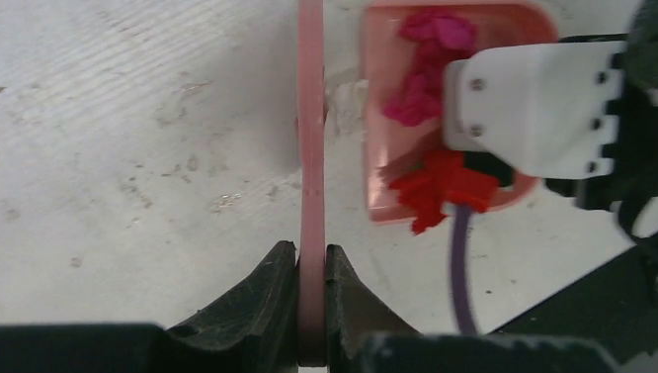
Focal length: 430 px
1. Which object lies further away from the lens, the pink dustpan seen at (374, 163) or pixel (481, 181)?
The pink dustpan seen at (374, 163), by depth.
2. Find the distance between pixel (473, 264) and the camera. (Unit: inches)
Depth: 13.8 in.
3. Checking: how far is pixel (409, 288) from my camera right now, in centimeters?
The depth is 34.2 cm.
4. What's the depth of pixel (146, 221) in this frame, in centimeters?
Somewhere near 27.6 cm.
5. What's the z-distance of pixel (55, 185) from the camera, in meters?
Estimated at 0.257 m.
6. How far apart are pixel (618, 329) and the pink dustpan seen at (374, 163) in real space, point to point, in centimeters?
Approximately 32.1 cm.
